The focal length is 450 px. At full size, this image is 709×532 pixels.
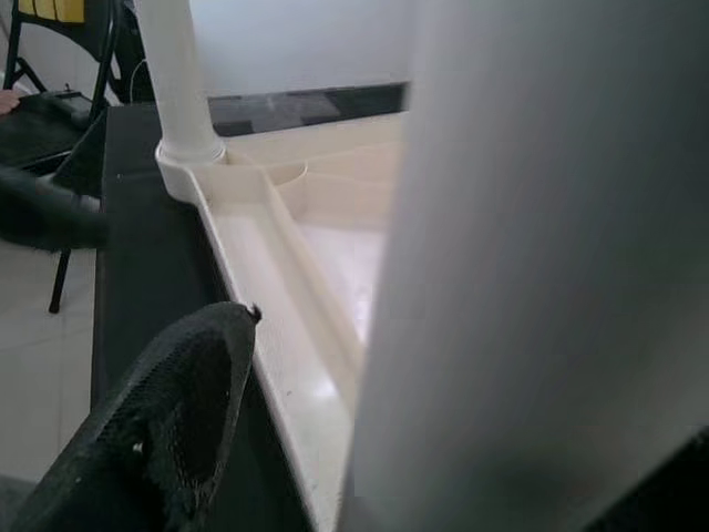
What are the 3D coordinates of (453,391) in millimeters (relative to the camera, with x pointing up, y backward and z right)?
(-18, -61, 14)

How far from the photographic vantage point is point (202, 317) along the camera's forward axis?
0.291ft

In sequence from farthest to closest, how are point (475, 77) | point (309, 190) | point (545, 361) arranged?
1. point (309, 190)
2. point (475, 77)
3. point (545, 361)

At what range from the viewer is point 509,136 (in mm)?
73

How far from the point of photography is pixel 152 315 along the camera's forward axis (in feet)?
0.857

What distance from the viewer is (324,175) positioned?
0.349 metres

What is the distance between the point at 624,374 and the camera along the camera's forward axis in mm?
51

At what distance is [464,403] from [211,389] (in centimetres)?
4.2

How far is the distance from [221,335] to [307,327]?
0.163 metres

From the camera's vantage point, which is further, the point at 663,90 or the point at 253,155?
the point at 253,155

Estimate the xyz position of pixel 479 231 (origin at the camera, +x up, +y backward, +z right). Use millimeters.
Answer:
(5, -78, 22)

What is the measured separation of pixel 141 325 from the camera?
256 millimetres

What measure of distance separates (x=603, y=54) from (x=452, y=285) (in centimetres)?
3.9

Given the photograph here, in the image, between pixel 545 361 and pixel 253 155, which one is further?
pixel 253 155

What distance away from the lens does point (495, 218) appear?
7.6cm

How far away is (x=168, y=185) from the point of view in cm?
33.2

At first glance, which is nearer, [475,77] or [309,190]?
[475,77]

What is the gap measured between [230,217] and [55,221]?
16.3cm

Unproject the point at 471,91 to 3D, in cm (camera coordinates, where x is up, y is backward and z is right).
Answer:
(2.9, -7.8, 2.1)

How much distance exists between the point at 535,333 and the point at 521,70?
42mm

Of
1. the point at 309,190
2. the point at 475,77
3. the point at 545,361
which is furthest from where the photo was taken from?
the point at 309,190

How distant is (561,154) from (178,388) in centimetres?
6.8

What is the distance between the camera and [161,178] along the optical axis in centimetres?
36.0
